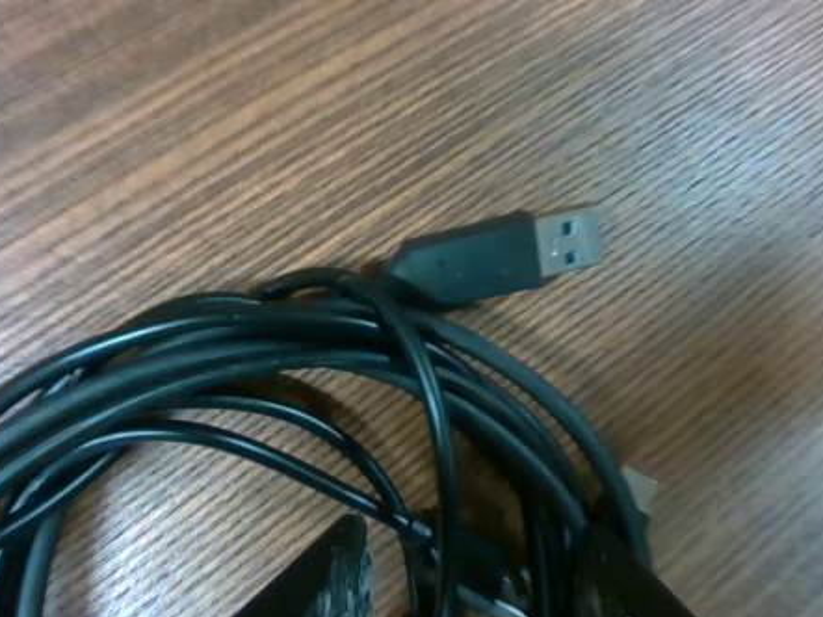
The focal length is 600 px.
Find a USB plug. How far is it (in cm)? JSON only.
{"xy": [498, 257], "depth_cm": 11.6}
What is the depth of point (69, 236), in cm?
10.6
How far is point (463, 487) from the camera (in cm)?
11.8
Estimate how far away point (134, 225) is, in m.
0.109
